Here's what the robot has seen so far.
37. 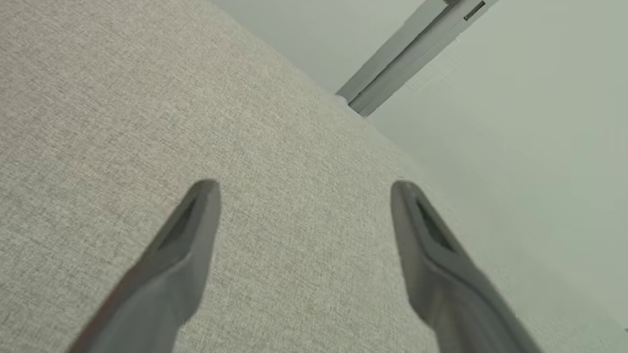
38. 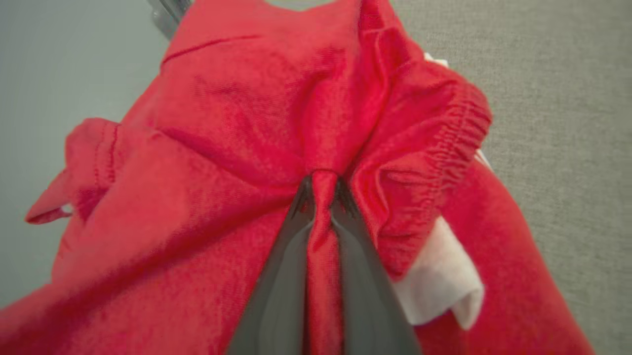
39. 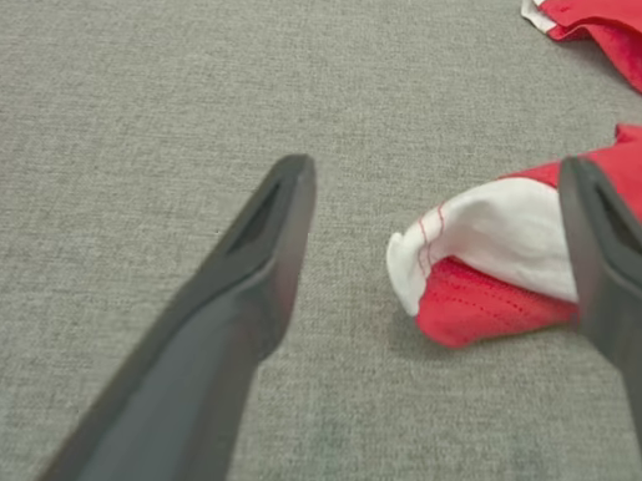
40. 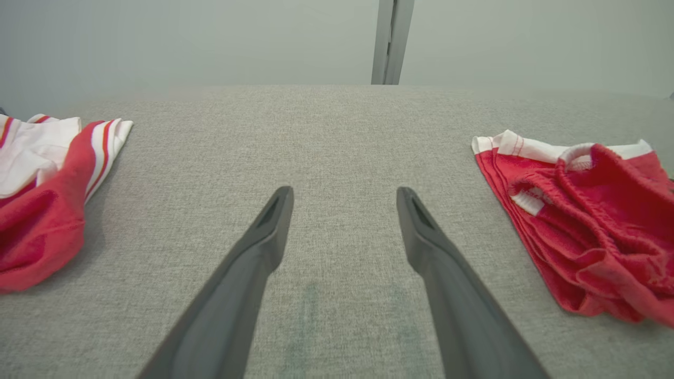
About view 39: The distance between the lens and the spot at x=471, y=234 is 16 cm.
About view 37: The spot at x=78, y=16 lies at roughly 24 cm from the camera.
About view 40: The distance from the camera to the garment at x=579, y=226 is 15 cm.
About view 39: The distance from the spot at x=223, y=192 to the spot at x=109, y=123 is 5 cm.
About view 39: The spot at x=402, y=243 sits 16 cm from the camera.
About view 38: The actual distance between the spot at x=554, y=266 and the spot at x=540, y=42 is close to 14 cm.
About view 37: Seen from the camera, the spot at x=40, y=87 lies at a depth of 20 cm.
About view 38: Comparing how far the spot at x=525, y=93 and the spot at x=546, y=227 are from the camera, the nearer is the spot at x=546, y=227.
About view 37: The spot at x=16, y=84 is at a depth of 19 cm.
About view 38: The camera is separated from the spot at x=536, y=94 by 13 cm.
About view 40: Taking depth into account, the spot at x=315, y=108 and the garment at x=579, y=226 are 25 cm apart.
